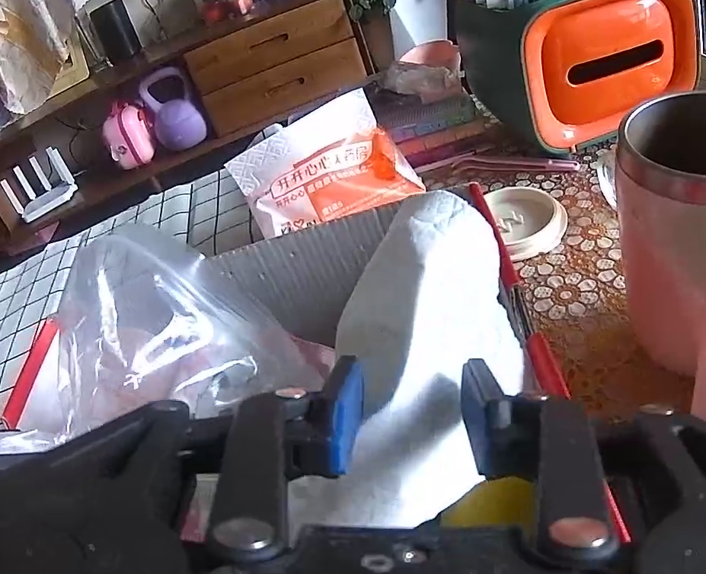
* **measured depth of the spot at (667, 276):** 8.1 in
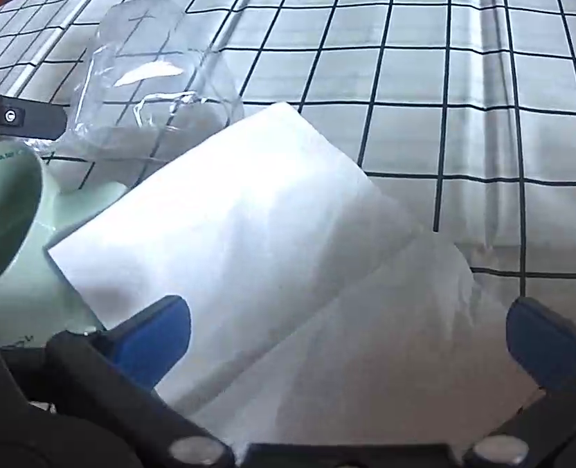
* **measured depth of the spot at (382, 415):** 6.8 in
